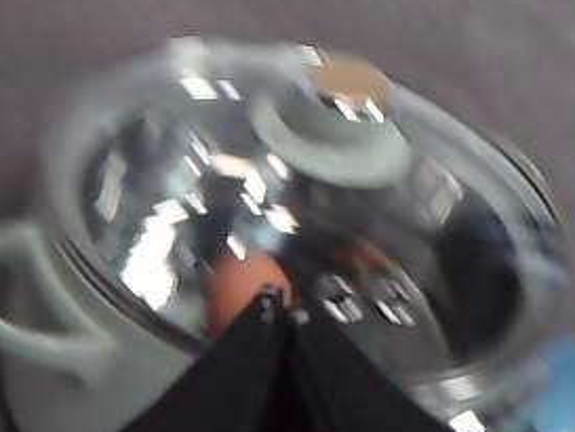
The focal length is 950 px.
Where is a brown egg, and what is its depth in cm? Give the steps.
Pixel: (236, 279)
Edges: (204, 301), (280, 269)
Size in pixels = sqrt((280 - 204)^2 + (301 - 269)^2) = 82 px
Real size ≈ 4.0 cm
Distance = focal length * real size / size in pixels = 950 * 4.0 / 82 = 46.3 cm
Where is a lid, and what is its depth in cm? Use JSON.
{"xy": [213, 165], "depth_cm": 48.9}
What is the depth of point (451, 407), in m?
0.347
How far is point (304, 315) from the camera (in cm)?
11.9
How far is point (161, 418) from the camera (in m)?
0.092
